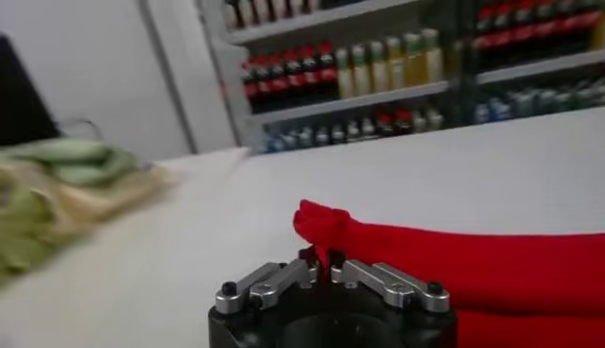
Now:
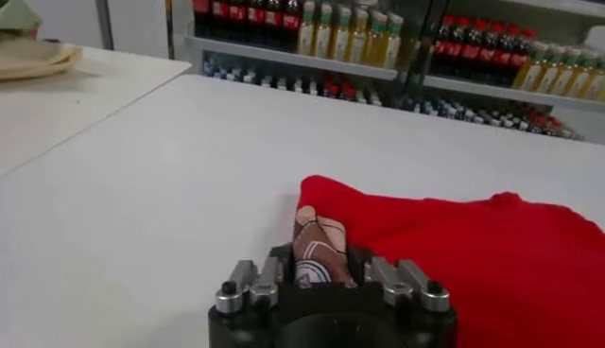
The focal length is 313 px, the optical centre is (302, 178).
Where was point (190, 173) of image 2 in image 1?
[253, 253]
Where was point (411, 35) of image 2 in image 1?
[451, 41]
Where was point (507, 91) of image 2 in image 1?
[585, 56]
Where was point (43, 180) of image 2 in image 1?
[149, 286]
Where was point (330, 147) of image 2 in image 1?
[375, 194]
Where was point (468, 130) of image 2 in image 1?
[527, 129]
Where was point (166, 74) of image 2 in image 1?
[228, 164]
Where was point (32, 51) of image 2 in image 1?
[133, 181]
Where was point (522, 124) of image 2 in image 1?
out of view
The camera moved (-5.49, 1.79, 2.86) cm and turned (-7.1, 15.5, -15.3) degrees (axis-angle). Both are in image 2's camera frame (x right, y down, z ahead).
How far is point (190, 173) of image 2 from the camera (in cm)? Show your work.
Same point in image 1: (253, 253)
Lens distortion: small
Without the rotation = (253, 253) rotated by (7.1, -15.5, 15.3) degrees = (148, 190)
Shift in x = 148 − 190 = -42 px
Pixels from centre = 148 − 302 = -154 px
Depth = (focal length × move right − pixels from centre × move ahead) ÷ shift = (313 × (-5.49) − (-154) × 2.86) ÷ (-42) = (-1718.37 − (-440.44)) ÷ (-42) = -1277.93 ÷ (-42) = 30.4 cm
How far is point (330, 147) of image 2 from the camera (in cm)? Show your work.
Same point in image 1: (375, 194)
Lens distortion: small
Without the rotation = (375, 194) rotated by (7.1, -15.5, 15.3) degrees = (288, 163)
Shift in x = 288 − 330 = -42 px
Pixels from centre = 288 − 302 = -14 px
Depth = (focal length × move right − pixels from centre × move ahead) ÷ shift = (313 × (-5.49) − (-14) × 2.86) ÷ (-42) = (-1718.37 − (-40.04)) ÷ (-42) = -1678.33 ÷ (-42) = 40.0 cm
